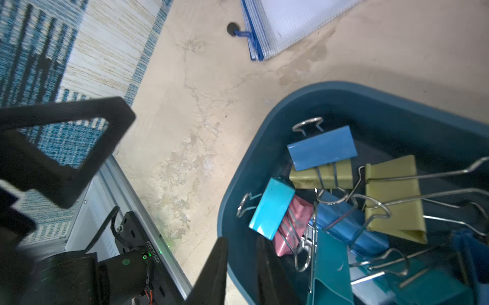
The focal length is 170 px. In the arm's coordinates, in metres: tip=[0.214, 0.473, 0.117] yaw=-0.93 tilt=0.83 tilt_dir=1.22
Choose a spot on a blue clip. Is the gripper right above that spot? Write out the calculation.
Blue clip: at (330, 147)
Where the gripper would land: (281, 227)
Gap right in the image ≈ 0.043 m
Gap up in the image ≈ 0.063 m
Image right, in the arm's axes = (cos(yaw), sin(yaw)) = (cos(-0.93), sin(-0.93)) = (0.598, -0.802)
Image up, in the arm's axes = (-sin(yaw), cos(yaw)) = (0.802, 0.598)
Move = gap right × image right + gap up × image up = 0.043 × (0.598, -0.802) + 0.063 × (0.802, 0.598) = (0.076, 0.003) m
Target = tip + move = (0.214, 0.473) + (0.076, 0.003) = (0.290, 0.476) m
Distance to move = √(0.076² + 0.003²) = 0.076 m
Lined up (within 0.02 m)? 0.076 ≥ 0.02, so no
